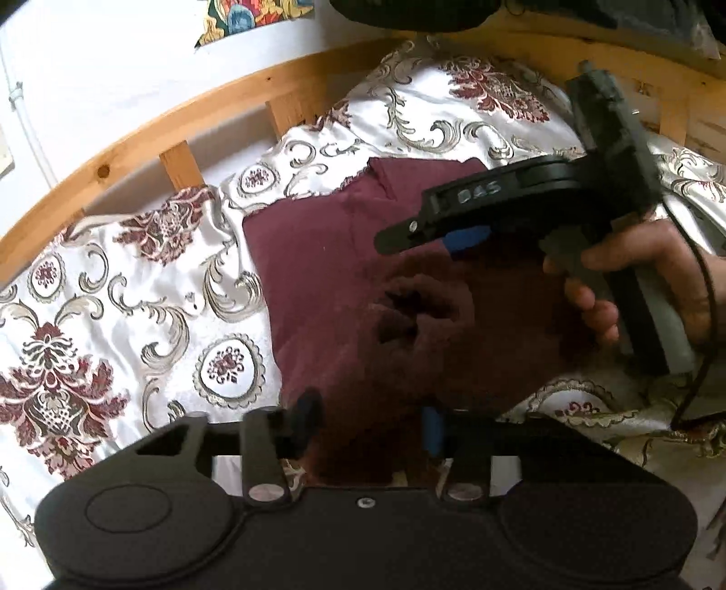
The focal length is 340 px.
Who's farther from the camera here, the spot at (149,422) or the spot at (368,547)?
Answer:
spot at (149,422)
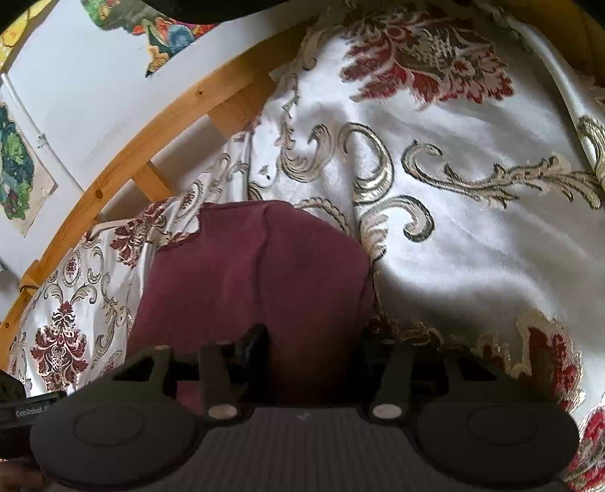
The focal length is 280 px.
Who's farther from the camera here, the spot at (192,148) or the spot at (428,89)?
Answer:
spot at (192,148)
